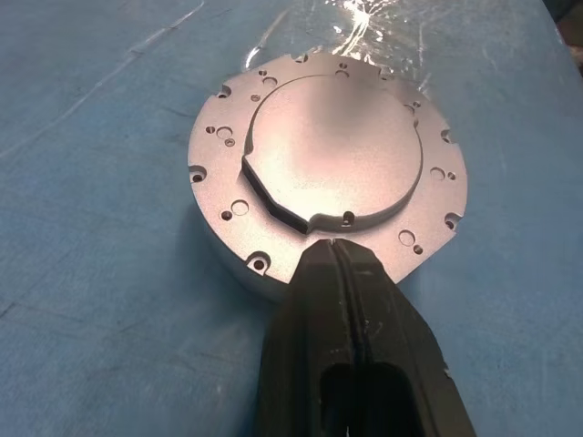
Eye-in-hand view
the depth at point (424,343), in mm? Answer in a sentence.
The distance between the lens and point (424,343) is 62 mm.

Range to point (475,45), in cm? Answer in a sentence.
The distance between the lens and point (475,45) is 26.0 cm.

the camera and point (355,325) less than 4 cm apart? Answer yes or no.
No.

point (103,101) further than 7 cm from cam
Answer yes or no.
Yes.

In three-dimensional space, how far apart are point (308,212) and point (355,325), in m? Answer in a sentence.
Measured point to point, point (308,212) and point (355,325) are 0.045 m apart.

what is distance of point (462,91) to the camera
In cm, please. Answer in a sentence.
Along the camera's viewing axis, point (462,91) is 22.1 cm out.

